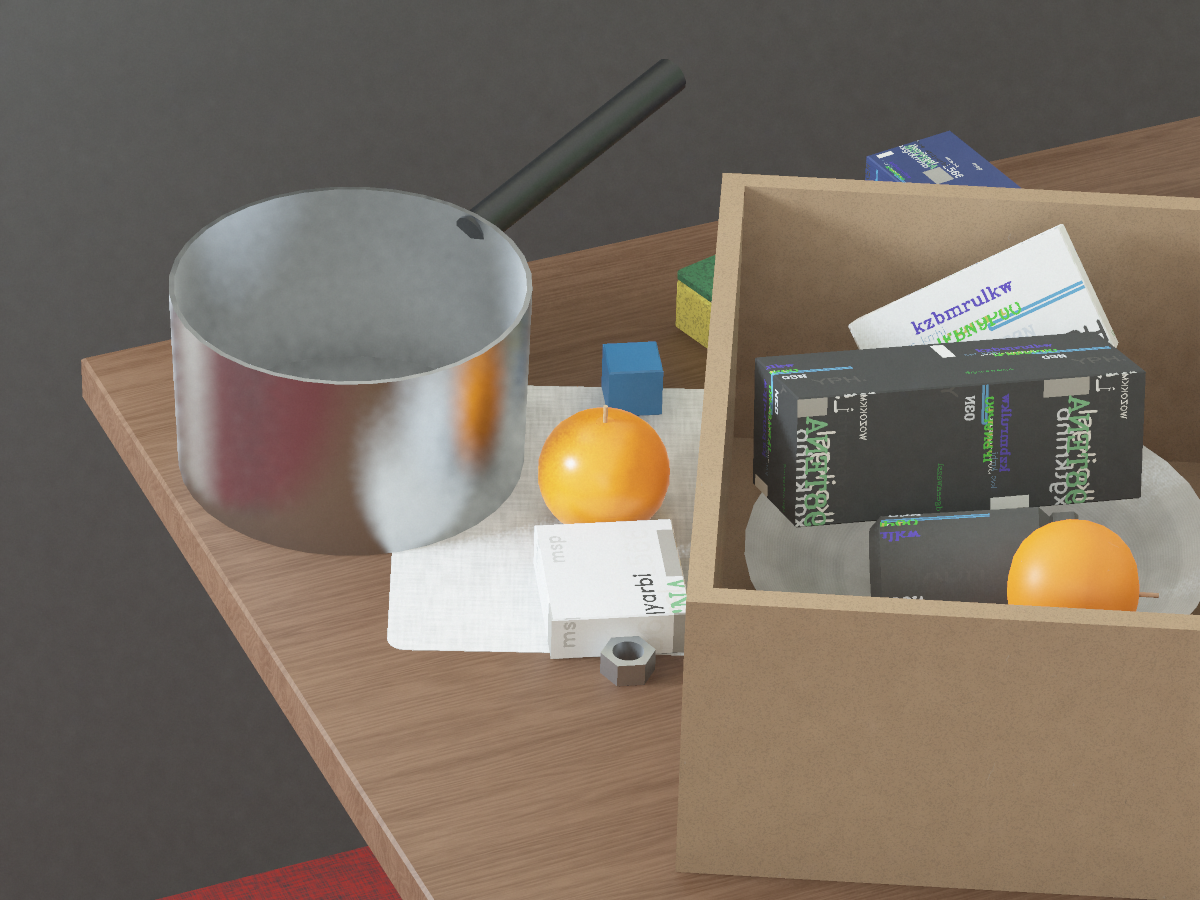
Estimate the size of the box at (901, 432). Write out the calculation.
Real size ~ 20.4 cm
Edge pixels: (753, 444), (1143, 414)
Apparent size = sqrt((1143 - 753)**2 + (444 - 414)**2) = 391 px
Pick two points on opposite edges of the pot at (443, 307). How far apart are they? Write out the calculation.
Real size ~ 18.9 cm
Edge pixels: (403, 191), (509, 495)
Apparent size = sqrt((509 - 403)**2 + (495 - 191)**2) = 322 px
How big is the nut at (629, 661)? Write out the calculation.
Real size ~ 2.9 cm
Edge pixels: (600, 661), (654, 661)
Apparent size = 654 - 600 = 54 px
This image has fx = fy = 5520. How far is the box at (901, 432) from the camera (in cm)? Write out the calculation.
Depth = focal length * real size / apparent size = 5520 * 20.4 / 391 = 288.0 cm
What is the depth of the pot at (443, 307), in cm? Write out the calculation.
Depth = focal length * real size / apparent size = 5520 * 18.9 / 322 = 324.0 cm
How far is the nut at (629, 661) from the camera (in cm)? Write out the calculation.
Depth = focal length * real size / apparent size = 5520 * 2.9 / 54 = 296.4 cm
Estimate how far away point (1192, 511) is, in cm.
296.2
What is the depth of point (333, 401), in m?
2.959
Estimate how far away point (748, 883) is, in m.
2.796
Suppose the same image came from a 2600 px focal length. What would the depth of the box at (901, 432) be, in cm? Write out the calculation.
Depth = focal length * real size / apparent size = 2600 * 20.4 / 391 = 135.7 cm
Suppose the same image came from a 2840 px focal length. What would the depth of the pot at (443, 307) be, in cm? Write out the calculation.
Depth = focal length * real size / apparent size = 2840 * 18.9 / 322 = 166.7 cm
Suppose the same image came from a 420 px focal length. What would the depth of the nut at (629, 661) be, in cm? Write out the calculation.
Depth = focal length * real size / apparent size = 420 * 2.9 / 54 = 22.6 cm
